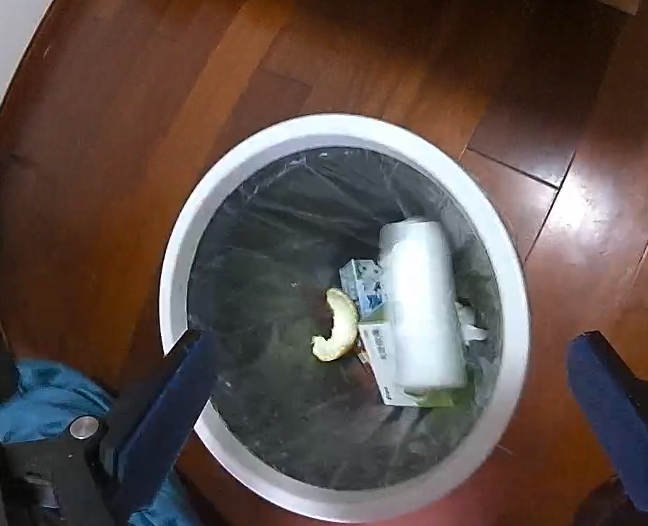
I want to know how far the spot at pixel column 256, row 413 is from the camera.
I'd estimate 31.8 cm.
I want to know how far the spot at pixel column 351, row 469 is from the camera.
I'd estimate 27.0 cm.
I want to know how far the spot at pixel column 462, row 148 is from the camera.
I'd estimate 48.1 cm.
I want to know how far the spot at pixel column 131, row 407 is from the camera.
I'd estimate 8.4 cm.
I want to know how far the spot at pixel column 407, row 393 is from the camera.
I'd estimate 36.4 cm.
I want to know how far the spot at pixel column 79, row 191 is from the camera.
I'd estimate 83.6 cm.
